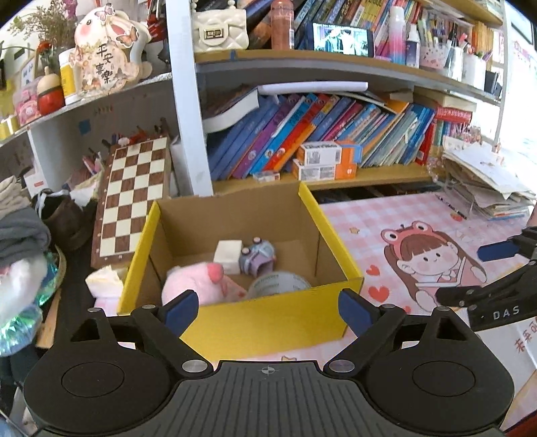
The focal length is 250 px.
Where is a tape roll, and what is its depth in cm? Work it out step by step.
Position in the image: (279, 286)
Opposite edges: (249, 287), (304, 278)
Span in the image = √((304 − 249)² + (287 − 278)²) = 56 px
Physical span ≈ 7.2 cm
Depth = focal length × physical span ÷ span in the image = 250 × 7.2 ÷ 56 = 32.1 cm
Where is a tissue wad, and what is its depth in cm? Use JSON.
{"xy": [104, 282], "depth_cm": 33.6}
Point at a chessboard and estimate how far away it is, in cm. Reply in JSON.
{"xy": [134, 188], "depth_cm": 42.0}
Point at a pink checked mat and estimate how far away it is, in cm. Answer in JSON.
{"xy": [386, 215], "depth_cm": 51.3}
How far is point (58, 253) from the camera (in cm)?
33.5
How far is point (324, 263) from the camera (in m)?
0.323
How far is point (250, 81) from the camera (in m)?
0.610
